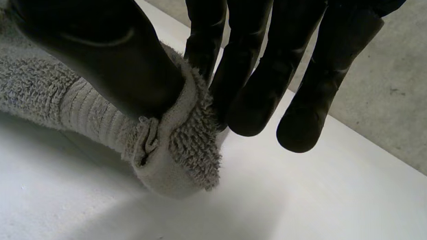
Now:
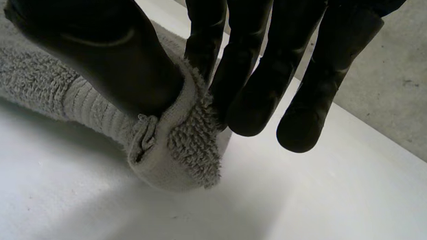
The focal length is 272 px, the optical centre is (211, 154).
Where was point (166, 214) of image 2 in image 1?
[157, 235]
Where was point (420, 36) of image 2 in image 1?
[404, 47]
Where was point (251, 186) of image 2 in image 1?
[244, 201]
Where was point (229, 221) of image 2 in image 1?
[222, 239]
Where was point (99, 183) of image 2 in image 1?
[86, 204]
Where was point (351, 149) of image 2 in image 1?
[342, 159]
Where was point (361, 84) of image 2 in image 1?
[350, 92]
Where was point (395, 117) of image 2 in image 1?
[384, 125]
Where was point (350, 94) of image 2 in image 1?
[339, 103]
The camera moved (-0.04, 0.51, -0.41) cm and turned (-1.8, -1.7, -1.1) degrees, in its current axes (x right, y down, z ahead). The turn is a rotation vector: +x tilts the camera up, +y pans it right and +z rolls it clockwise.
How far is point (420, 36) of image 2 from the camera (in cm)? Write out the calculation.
Same point in image 1: (404, 47)
Lens distortion: small
Corrected for the turn = (404, 47) rotated by (1.8, 1.7, 1.1) degrees = (421, 38)
Disparity in y = 38 - 36 = 2 px, too small to triangulate
Depth by eye ~ 49.6 cm
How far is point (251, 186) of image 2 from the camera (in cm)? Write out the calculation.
Same point in image 1: (244, 201)
Lens distortion: small
Corrected for the turn = (244, 201) rotated by (1.8, 1.7, 1.1) degrees = (251, 193)
Disparity in y = 193 - 186 = 7 px, too small to triangulate
Depth by eye ~ 21.5 cm
